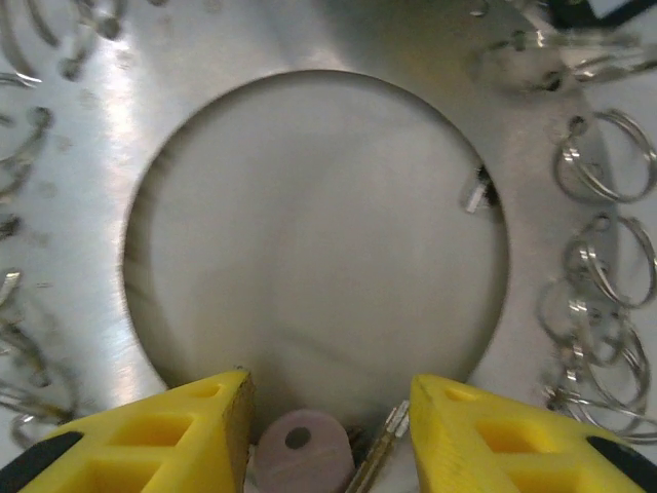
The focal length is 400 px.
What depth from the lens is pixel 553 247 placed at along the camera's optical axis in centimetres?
9.8

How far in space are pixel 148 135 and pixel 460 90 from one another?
2.77 inches

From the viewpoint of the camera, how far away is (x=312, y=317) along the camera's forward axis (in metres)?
0.10

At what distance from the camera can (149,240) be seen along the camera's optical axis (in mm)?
93

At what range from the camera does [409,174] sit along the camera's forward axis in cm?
9.3

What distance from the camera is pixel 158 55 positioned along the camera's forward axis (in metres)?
0.09

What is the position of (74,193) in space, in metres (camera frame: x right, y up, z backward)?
(-0.057, 0.012, -0.090)

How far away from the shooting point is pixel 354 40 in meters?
0.09

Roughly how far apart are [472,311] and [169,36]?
0.308 ft

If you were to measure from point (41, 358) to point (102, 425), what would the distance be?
1.69 inches

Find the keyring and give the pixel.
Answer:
(37, 125)

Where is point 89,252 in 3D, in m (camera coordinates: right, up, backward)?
(-0.055, -0.001, -0.092)

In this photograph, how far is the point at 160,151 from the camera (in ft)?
0.29

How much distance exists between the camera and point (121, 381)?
0.10m

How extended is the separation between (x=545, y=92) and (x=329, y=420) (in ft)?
0.30
